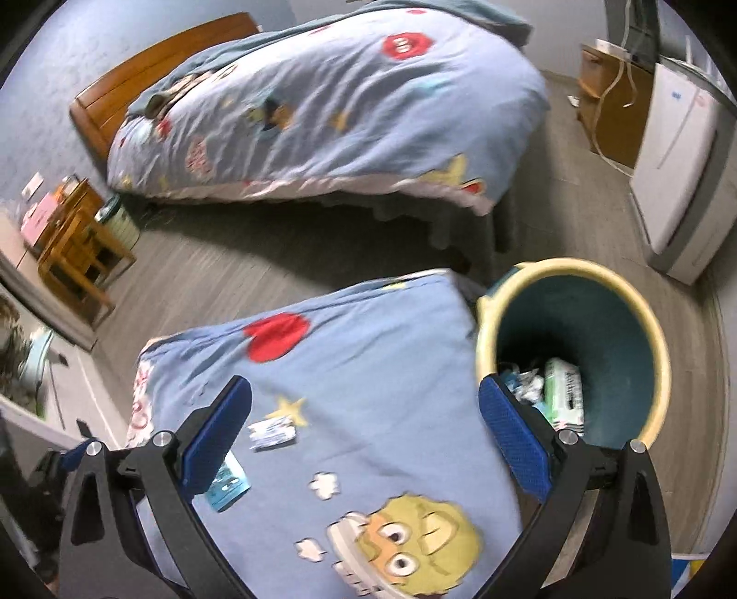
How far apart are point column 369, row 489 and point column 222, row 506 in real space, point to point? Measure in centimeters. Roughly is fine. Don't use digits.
Eighteen centimetres.

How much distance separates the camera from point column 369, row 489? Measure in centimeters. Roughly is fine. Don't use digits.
Twenty-three centimetres.

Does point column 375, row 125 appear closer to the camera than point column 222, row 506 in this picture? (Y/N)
N.

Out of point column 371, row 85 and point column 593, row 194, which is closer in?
Point column 371, row 85.

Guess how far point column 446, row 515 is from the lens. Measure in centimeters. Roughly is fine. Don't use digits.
Twenty centimetres.

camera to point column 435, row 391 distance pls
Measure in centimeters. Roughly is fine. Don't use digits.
Twenty-seven centimetres.

